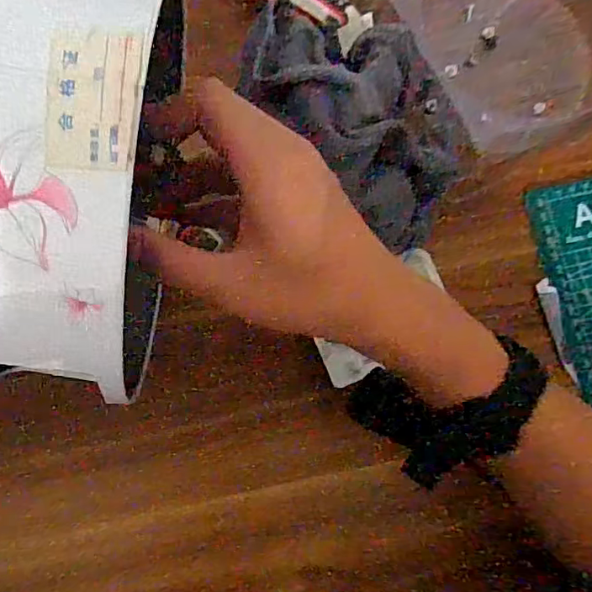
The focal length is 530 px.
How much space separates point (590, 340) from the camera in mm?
426

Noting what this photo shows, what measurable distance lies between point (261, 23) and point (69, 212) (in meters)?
0.25

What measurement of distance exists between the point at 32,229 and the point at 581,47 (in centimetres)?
45.0

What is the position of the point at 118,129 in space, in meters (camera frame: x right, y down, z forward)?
(-0.059, -0.053, 0.174)

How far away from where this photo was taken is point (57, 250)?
0.584 feet

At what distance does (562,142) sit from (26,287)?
40.9 centimetres

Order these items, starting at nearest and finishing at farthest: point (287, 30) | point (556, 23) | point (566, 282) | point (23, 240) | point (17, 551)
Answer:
point (23, 240)
point (17, 551)
point (287, 30)
point (566, 282)
point (556, 23)

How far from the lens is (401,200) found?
37.2 cm

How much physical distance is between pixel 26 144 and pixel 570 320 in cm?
38.4

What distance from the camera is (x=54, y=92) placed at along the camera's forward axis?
0.563 ft

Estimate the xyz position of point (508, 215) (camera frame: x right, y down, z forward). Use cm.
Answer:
(14.7, -5.4, 43.6)

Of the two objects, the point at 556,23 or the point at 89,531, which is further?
the point at 556,23

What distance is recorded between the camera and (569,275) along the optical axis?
0.44 metres

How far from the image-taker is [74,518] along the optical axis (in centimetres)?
31.8

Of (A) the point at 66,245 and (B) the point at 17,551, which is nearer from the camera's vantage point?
(A) the point at 66,245

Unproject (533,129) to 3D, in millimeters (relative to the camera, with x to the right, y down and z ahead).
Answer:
(167, -117, 454)

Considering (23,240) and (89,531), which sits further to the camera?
(89,531)

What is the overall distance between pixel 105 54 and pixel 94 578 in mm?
306

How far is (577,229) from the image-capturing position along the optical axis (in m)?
0.44

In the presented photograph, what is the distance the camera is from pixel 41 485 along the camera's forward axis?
315 mm

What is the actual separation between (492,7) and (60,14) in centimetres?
38.6

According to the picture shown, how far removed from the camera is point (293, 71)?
13.87 inches

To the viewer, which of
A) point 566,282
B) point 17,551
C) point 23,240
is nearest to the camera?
point 23,240
